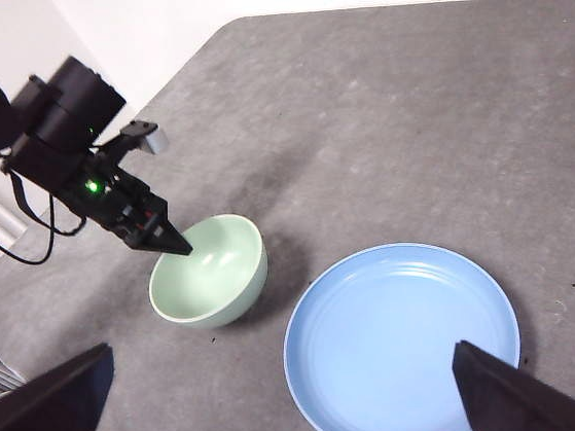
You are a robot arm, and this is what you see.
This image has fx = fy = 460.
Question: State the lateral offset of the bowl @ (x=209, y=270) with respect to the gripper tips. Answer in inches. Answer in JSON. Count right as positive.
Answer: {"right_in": -3.3}

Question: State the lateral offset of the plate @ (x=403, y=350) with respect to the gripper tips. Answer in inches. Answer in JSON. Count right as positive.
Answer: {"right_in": 4.2}

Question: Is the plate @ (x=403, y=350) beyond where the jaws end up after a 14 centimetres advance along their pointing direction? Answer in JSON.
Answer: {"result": true}

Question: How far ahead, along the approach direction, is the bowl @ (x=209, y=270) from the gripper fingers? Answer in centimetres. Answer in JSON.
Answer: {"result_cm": 38.4}

